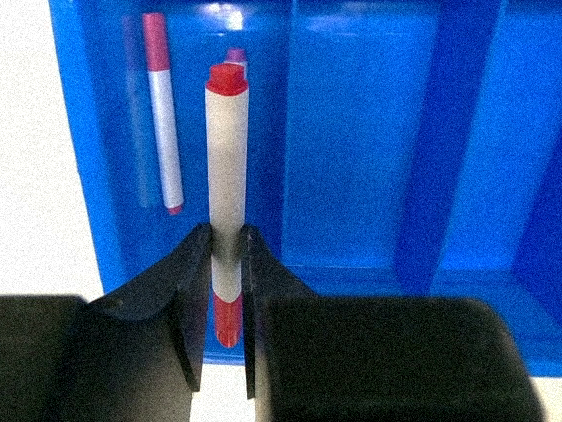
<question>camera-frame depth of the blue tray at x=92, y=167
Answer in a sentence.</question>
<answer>The blue tray at x=92, y=167 has a depth from the camera of 169 millimetres.</answer>
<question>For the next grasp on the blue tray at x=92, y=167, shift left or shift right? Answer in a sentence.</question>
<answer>To line up with the blue tray at x=92, y=167, the gripper must shift left.</answer>
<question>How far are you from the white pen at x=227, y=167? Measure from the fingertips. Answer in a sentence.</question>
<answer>From the fingertips, the distance to the white pen at x=227, y=167 comes to 37 millimetres.</answer>
